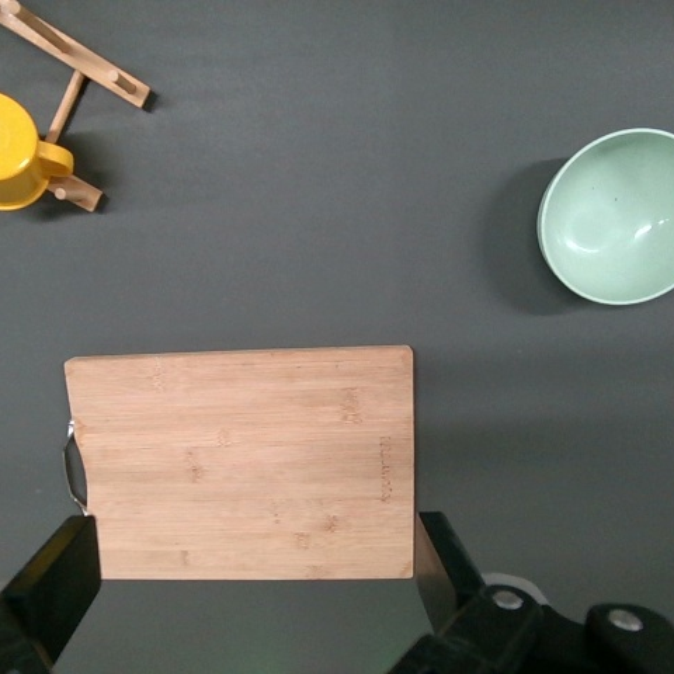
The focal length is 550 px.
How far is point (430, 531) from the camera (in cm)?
13.7
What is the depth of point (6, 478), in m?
0.566
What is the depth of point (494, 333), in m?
0.500
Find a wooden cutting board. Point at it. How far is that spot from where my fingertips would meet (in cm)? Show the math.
Where the fingertips would meet: at (259, 548), depth ≈ 16.4 cm
Wooden cutting board: at (238, 464), depth ≈ 53.4 cm
Ahead = object depth - fingertip depth = 53.4 - 16.4 = 37.0 cm
Right of the fingertips ≈ -4.4 cm
Down from the fingertips ≈ 5.6 cm
Distance = √(ahead² + right² + down²) = √(37.0² + (-4.4)² + 5.6²) = 37.7 cm
